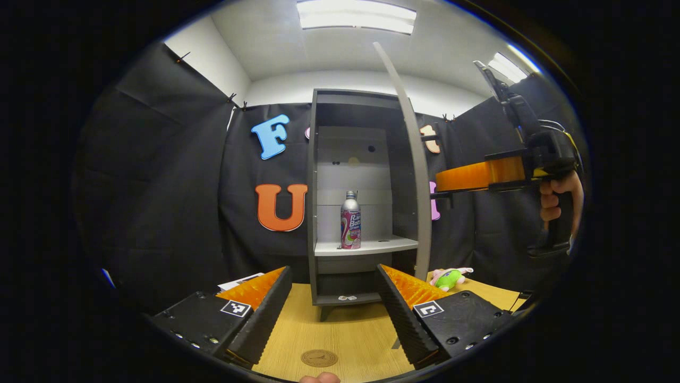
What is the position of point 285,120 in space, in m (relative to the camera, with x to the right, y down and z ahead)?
(-0.372, -0.568, 1.032)

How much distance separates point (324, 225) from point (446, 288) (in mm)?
612

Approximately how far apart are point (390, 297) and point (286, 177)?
89.9cm

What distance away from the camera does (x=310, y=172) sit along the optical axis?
46.7 cm

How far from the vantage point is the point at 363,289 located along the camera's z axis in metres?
0.506

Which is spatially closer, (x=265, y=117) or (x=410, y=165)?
(x=410, y=165)

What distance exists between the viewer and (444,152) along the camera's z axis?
41.84 inches

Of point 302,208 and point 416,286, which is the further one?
point 302,208

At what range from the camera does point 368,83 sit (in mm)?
1608

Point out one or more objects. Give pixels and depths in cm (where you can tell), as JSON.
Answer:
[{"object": "table", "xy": [340, 330]}, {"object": "silver bottle", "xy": [350, 221], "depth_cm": 48.7}, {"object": "grey cabinet", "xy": [319, 175]}, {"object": "round brown coaster", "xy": [319, 358]}, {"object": "pale door", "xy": [415, 159]}]

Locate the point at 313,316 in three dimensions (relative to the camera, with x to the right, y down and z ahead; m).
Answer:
(-0.094, 0.520, 0.471)

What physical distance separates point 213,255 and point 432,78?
121.82 inches

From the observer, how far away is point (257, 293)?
89 millimetres

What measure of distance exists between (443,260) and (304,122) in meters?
1.421

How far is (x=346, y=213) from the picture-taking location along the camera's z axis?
495 millimetres

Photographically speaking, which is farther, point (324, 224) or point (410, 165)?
point (324, 224)

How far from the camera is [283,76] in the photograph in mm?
1670

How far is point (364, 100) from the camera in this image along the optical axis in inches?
21.82
